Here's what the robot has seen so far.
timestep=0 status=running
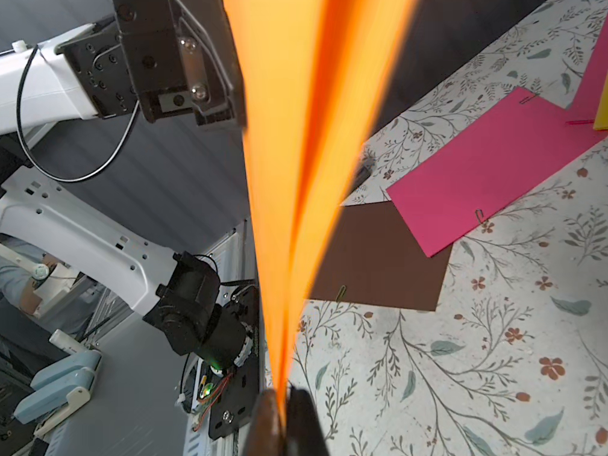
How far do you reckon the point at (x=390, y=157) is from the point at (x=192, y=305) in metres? 0.351 m.
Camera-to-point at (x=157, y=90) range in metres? 0.206 m.
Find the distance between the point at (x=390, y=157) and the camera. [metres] 0.620 m.
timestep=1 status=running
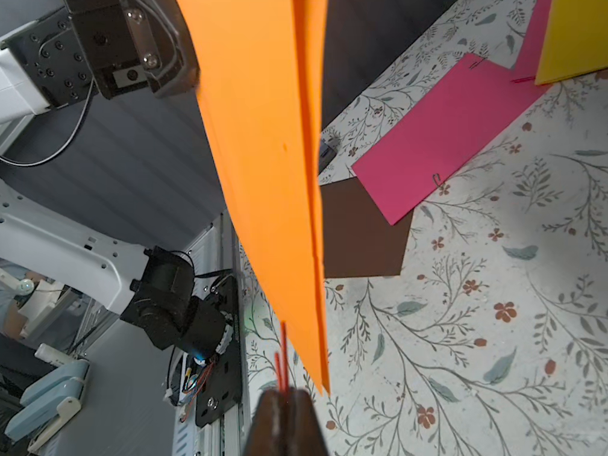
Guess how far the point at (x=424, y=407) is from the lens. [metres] 0.328 m.
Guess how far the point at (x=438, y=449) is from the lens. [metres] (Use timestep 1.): 0.307 m.
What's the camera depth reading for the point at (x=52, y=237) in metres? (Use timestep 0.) 0.422 m.
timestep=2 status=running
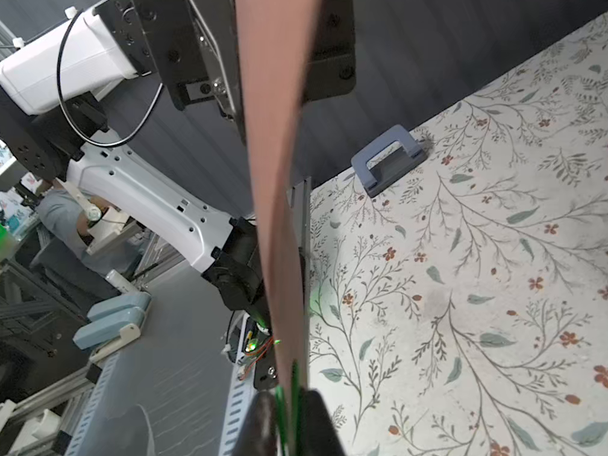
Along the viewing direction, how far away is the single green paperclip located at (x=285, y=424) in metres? 0.085 m.
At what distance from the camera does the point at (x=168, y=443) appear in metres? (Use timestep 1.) 0.524 m.
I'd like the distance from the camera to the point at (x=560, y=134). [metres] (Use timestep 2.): 0.489 m.
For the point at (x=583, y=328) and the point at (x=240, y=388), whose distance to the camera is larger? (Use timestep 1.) The point at (x=240, y=388).
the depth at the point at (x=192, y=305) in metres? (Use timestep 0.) 0.476 m.
